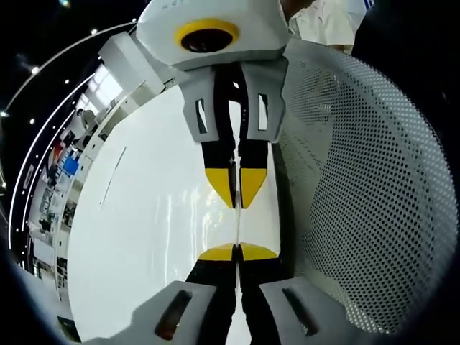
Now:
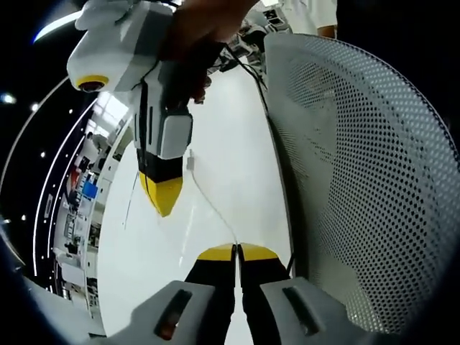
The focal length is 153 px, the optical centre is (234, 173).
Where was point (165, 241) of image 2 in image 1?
[143, 229]
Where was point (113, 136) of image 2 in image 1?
[103, 115]
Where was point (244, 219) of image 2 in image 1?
[231, 215]
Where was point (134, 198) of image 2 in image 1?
[114, 180]
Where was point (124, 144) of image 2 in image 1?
[112, 124]
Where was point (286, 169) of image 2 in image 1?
[279, 172]
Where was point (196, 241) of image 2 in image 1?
[177, 233]
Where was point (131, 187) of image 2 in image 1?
[113, 168]
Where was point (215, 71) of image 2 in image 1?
hidden
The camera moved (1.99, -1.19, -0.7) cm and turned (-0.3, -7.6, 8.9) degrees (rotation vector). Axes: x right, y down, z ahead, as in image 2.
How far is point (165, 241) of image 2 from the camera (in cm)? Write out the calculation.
Same point in image 1: (143, 229)
Lens distortion: too large to triangulate
Estimated depth ≈ 29.6 cm
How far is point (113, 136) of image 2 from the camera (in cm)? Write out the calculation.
Same point in image 1: (103, 115)
Lens distortion: too large to triangulate
Estimated depth ≈ 318.2 cm
